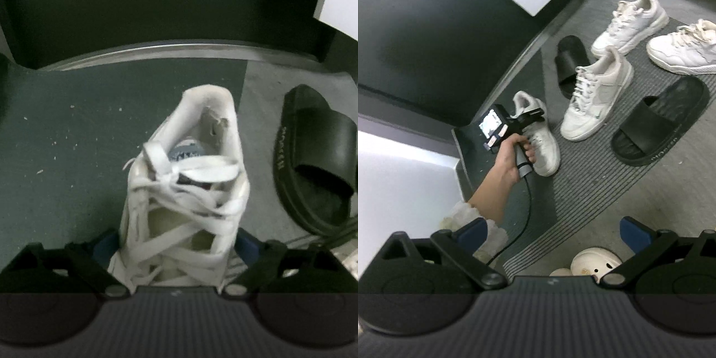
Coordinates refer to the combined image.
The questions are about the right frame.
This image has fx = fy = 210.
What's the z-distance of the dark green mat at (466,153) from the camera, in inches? It's roughly 34.6in from the lens.
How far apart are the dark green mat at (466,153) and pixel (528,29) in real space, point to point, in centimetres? Around 62.0cm, point to point.
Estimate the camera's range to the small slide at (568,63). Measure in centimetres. Depth: 56.4cm.
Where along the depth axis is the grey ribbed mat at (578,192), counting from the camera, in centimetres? Approximately 54.4cm.
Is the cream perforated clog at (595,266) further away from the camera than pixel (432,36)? No
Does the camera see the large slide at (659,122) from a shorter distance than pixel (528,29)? Yes
